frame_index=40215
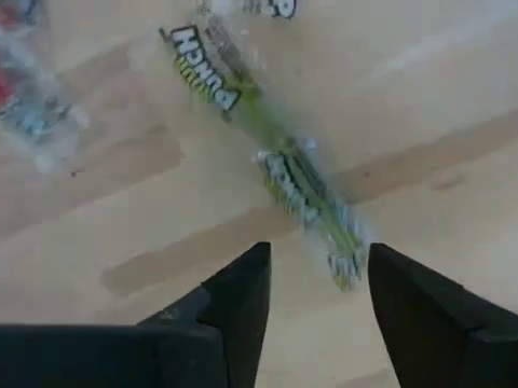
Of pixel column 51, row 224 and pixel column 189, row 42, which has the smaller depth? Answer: Pixel column 189, row 42
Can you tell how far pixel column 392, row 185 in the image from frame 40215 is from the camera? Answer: About 14.1 cm
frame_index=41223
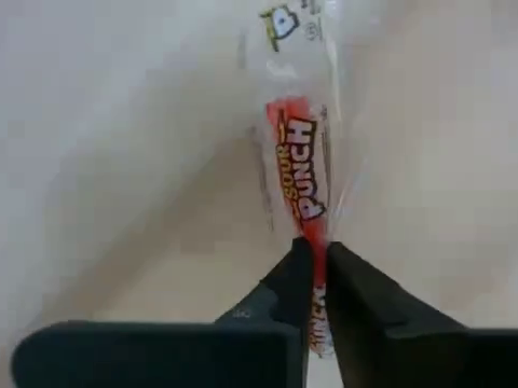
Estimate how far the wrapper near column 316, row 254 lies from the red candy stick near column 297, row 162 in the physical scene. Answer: About 2.8 cm
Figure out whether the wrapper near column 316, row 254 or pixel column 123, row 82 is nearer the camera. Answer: The wrapper near column 316, row 254
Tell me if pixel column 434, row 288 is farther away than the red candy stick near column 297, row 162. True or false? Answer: True
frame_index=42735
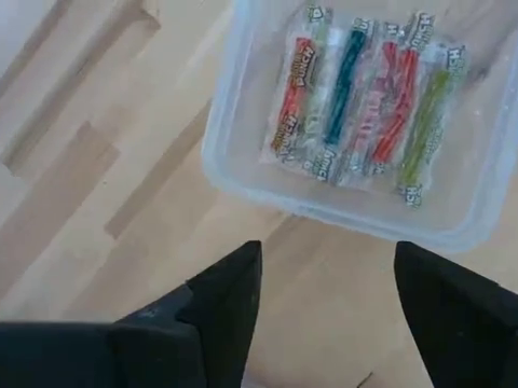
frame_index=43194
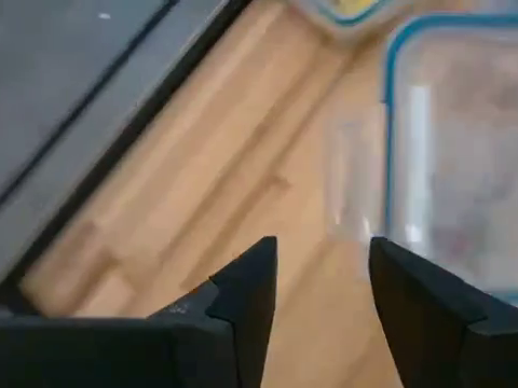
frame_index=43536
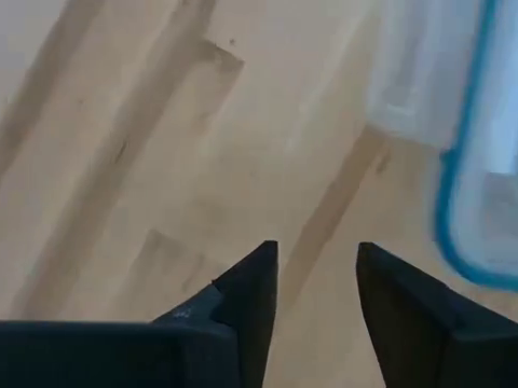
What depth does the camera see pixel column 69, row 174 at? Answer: About 18.7 cm
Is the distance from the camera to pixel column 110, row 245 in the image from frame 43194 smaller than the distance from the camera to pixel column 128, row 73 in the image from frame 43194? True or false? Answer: True
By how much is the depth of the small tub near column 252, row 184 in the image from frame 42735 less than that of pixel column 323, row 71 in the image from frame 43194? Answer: 20.3 cm
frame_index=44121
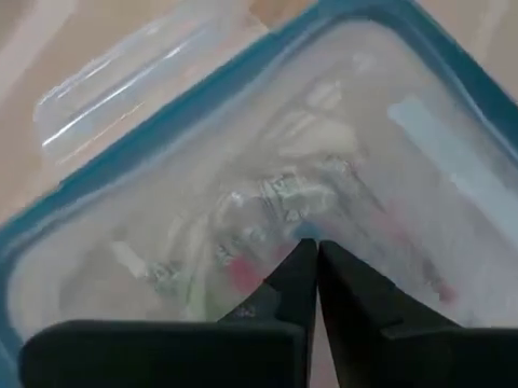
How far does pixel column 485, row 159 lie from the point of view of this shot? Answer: About 14.4 cm
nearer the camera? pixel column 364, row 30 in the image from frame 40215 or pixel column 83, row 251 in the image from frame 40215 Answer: Pixel column 364, row 30 in the image from frame 40215
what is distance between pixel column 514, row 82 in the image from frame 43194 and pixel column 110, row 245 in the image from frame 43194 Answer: About 56.9 cm
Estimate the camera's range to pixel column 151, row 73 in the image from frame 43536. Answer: About 18.7 cm
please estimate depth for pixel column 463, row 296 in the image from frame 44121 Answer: About 13.7 cm
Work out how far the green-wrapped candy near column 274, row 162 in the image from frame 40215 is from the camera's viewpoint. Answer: About 13.7 cm
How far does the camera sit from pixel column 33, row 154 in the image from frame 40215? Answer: About 13.7 cm
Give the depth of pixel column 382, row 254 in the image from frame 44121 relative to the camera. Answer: About 14.1 cm
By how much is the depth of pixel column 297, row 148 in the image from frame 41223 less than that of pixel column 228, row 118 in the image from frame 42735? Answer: 18.3 cm
